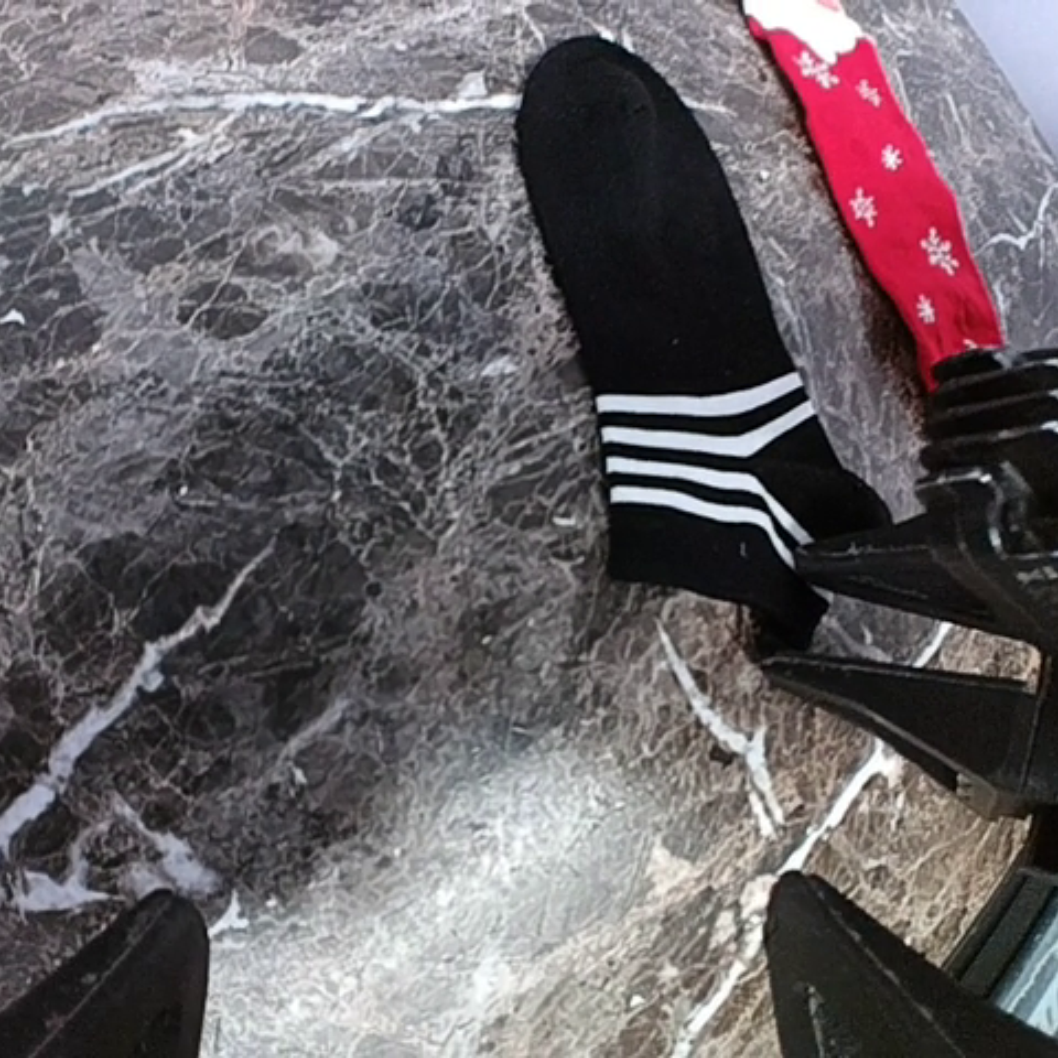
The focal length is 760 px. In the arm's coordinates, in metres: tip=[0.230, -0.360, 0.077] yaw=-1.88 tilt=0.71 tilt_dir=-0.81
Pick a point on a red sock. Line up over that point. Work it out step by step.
Red sock: at (893, 197)
Going straight down, the gripper lands at: (371, 841)
Offset right in the image ≈ 0.202 m
Offset up in the image ≈ 0.212 m
Image right, in the arm's axes = (cos(yaw), sin(yaw)) = (cos(-1.88), sin(-1.88)) = (-0.304, -0.953)
Image up, in the arm's axes = (-sin(yaw), cos(yaw)) = (0.953, -0.304)
Move = offset right * image right + offset up * image up = 0.202 * (-0.304, -0.953) + 0.212 * (0.953, -0.304) = (0.141, -0.257) m
Goal = tip + move = (0.230, -0.360) + (0.141, -0.257) = (0.371, -0.617) m
Distance to move = sqrt(0.141^2 + (-0.257)^2) = 0.293 m
Lined up before moving (within 0.02 m)? 0.293 >= 0.02, so no
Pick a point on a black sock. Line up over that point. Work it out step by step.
Black sock: at (726, 474)
Going straight down, the gripper lands at: (371, 841)
Offset right in the image ≈ 0.096 m
Offset up in the image ≈ 0.086 m
Image right, in the arm's axes = (cos(yaw), sin(yaw)) = (cos(-1.88), sin(-1.88)) = (-0.304, -0.953)
Image up, in the arm's axes = (-sin(yaw), cos(yaw)) = (0.953, -0.304)
Move = offset right * image right + offset up * image up = 0.096 * (-0.304, -0.953) + 0.086 * (0.953, -0.304) = (0.053, -0.118) m
Goal = tip + move = (0.230, -0.360) + (0.053, -0.118) = (0.283, -0.478) m
Distance to move = sqrt(0.053^2 + (-0.118)^2) = 0.129 m
Lined up before moving (within 0.02 m)? 0.129 >= 0.02, so no
